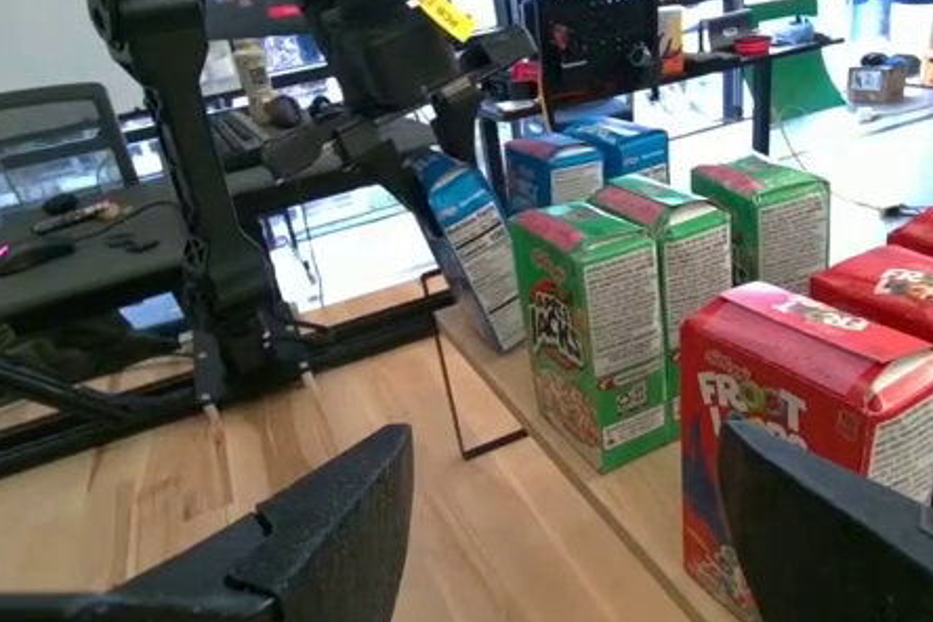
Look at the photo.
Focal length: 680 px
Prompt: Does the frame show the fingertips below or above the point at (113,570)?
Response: The fingertips appear above the point at (113,570) in the frame.

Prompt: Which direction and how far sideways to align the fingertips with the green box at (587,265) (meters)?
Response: To be in line with the green box at (587,265), the fingertips should slide 0.023 m to the right.

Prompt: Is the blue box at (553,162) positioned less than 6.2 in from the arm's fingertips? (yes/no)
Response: no

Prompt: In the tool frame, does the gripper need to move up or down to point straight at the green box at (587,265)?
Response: To aim directly at the green box at (587,265), the end effector must shift, in its own frame, down.

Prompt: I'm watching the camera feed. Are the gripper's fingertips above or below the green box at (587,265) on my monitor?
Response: The gripper's fingertips appear below the green box at (587,265) in the picture.

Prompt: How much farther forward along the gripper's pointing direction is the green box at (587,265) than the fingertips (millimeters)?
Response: Depth-wise, along the approach, the green box at (587,265) lies in front of the fingers by 195 mm.

